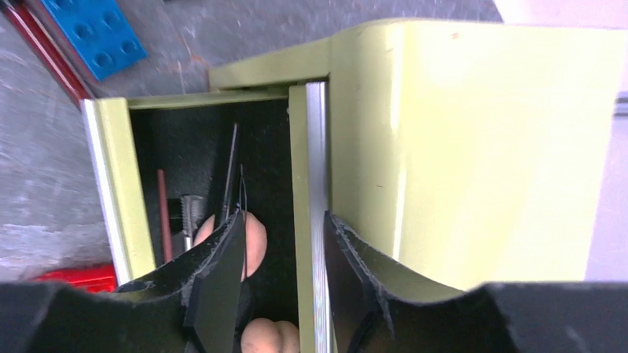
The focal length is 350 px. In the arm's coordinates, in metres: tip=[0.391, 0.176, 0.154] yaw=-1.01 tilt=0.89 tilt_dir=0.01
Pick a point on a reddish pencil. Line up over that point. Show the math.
Reddish pencil: pixel (10, 9)
Going straight down, the gripper lands at: (195, 183)
Error right in the image ~ -0.095 m
Error up in the image ~ 0.105 m
Image right, in the arm's axes = (cos(yaw), sin(yaw)) = (cos(-1.01), sin(-1.01)) = (0.532, -0.847)
Image up, in the arm's axes = (-sin(yaw), cos(yaw)) = (0.847, 0.532)
Move = error right * image right + error up * image up = -0.095 * (0.532, -0.847) + 0.105 * (0.847, 0.532) = (0.038, 0.136) m
New position = tip + move = (0.391, 0.176) + (0.038, 0.136) = (0.429, 0.312) m
Length of the move = sqrt(0.038**2 + 0.136**2) = 0.141 m
Lined up before the move (within 0.02 m)? 0.141 >= 0.02, so no
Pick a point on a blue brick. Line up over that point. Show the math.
Blue brick: pixel (85, 13)
Going straight down, the gripper lands at: (195, 183)
Error right in the image ~ -0.061 m
Error up in the image ~ 0.100 m
Image right, in the arm's axes = (cos(yaw), sin(yaw)) = (cos(-1.01), sin(-1.01)) = (0.532, -0.847)
Image up, in the arm's axes = (-sin(yaw), cos(yaw)) = (0.847, 0.532)
Move = error right * image right + error up * image up = -0.061 * (0.532, -0.847) + 0.100 * (0.847, 0.532) = (0.052, 0.105) m
New position = tip + move = (0.391, 0.176) + (0.052, 0.105) = (0.443, 0.281) m
Length of the move = sqrt(0.052**2 + 0.105**2) = 0.117 m
Lined up before the move (within 0.02 m)? 0.117 >= 0.02, so no
